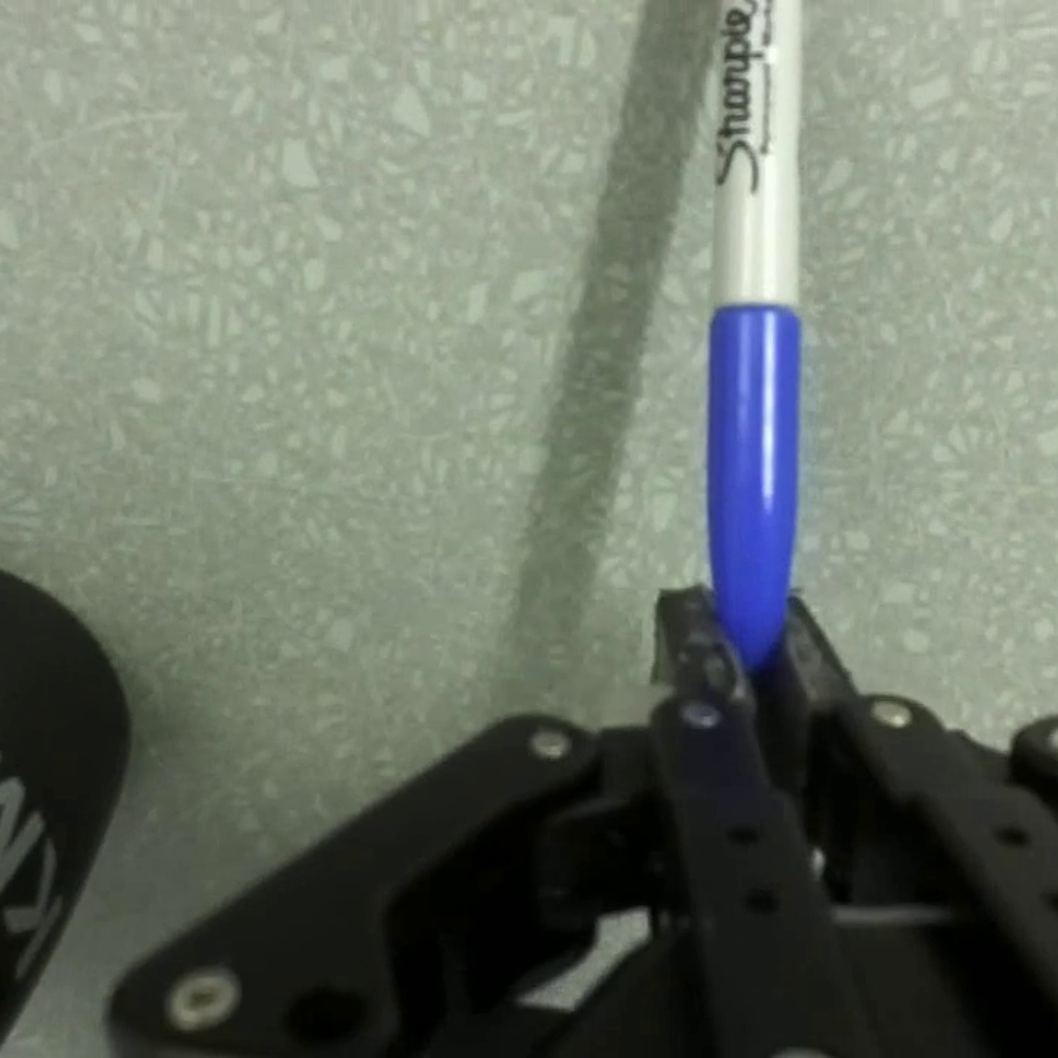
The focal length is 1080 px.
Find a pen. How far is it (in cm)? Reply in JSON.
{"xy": [756, 137], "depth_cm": 15.1}
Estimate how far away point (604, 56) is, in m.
0.17
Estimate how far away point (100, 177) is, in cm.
18.9
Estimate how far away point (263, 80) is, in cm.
18.1
